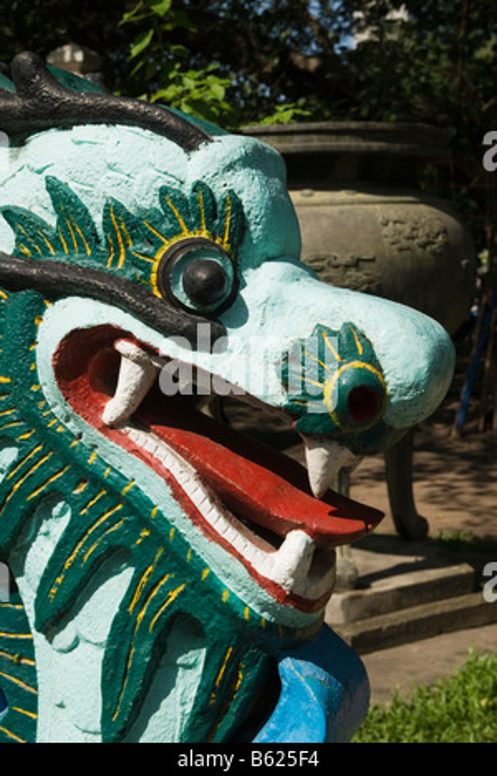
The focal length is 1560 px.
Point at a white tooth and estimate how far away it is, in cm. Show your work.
Location: (130, 383)
Opposite edges: (116, 425), (141, 350)
Span in the image = √((141 - 116)² + (425 - 350)²) = 79 px
Real span ≈ 8.8 cm
Distance from the camera = focal length × real span / span in the image = 1560 × 8.8 / 79 = 173.8 cm
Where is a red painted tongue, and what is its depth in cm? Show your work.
Location: (259, 478)
Opposite edges: (139, 412), (358, 538)
Span in the image = √((358 - 139)² + (538 - 412)²) = 253 px
Real span ≈ 28.6 cm
Distance from the camera = focal length × real span / span in the image = 1560 × 28.6 / 253 = 176.3 cm
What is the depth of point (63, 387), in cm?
174.7
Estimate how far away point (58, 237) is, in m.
1.746
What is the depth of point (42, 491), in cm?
176.7
